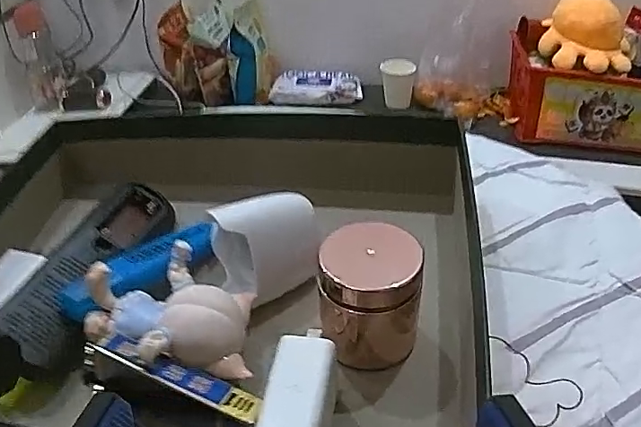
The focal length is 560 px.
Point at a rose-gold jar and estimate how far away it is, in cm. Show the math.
Position in the image: (373, 263)
Endpoints: (371, 222), (371, 370)
Size in the image = 370 - 222 = 148 px
True size ≈ 6.7 cm
Depth = focal length * true size / size in the image = 560 * 6.7 / 148 = 25.4 cm
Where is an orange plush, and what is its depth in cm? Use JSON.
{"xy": [583, 28], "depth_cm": 86.7}
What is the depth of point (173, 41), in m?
1.12
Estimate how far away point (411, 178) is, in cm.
33.9
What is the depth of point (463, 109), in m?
1.05
